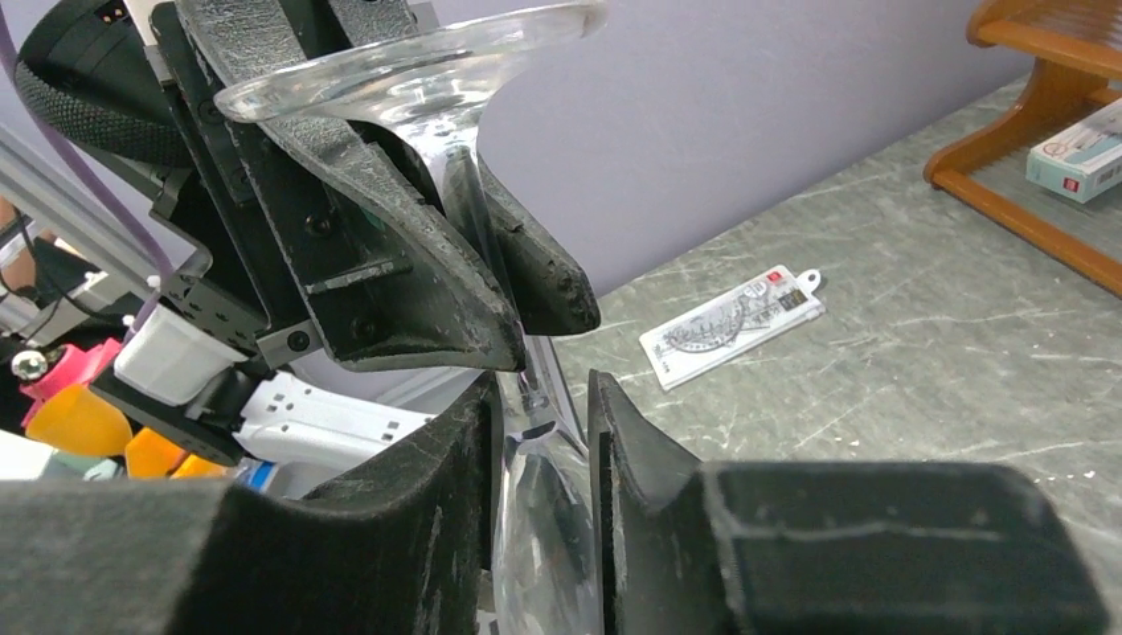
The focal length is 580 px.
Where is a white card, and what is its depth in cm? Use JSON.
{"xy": [769, 304], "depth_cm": 58.9}
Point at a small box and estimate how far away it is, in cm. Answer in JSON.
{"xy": [1077, 159], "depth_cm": 49.5}
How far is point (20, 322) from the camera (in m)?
0.69
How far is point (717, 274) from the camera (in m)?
0.65
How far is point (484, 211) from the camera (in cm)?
11.7
